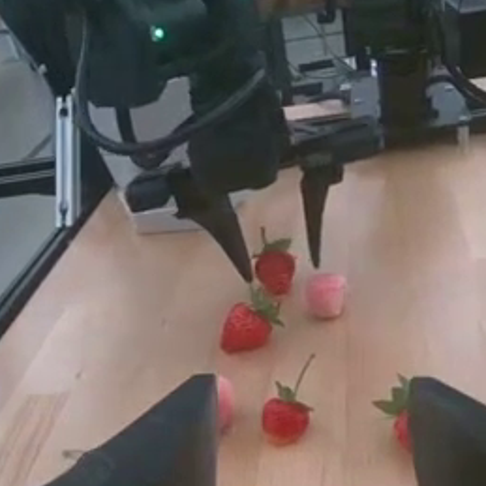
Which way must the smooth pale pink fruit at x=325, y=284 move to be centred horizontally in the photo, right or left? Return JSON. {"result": "left"}
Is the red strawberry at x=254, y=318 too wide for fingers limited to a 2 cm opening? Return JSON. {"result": true}
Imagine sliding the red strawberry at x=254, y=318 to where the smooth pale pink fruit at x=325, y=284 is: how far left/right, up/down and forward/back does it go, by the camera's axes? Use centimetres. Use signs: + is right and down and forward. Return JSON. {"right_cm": 5.0, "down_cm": -2.4, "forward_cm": 1.4}
